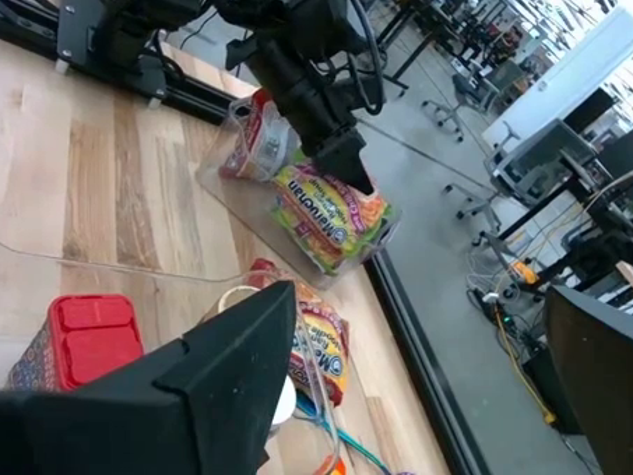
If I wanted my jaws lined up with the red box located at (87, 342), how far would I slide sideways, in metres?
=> Left by 0.186 meters.
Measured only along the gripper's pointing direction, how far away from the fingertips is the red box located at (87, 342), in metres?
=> 0.131 meters.
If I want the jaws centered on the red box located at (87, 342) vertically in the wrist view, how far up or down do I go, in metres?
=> Down by 0.104 meters.
